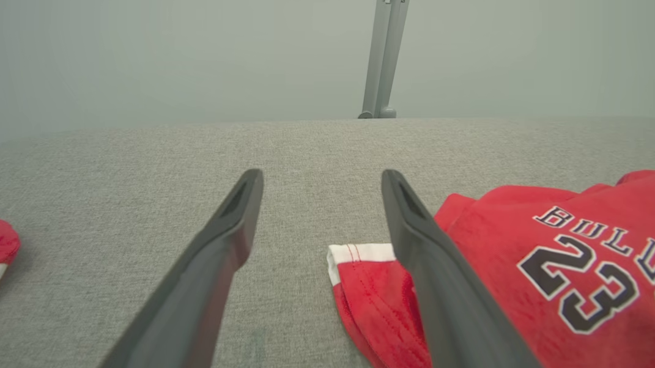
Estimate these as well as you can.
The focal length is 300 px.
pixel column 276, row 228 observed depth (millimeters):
207
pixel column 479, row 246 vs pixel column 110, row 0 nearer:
pixel column 479, row 246
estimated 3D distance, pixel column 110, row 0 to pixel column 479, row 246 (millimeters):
650
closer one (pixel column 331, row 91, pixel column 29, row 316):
pixel column 29, row 316
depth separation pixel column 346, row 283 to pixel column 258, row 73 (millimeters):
417
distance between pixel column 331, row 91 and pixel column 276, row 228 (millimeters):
490
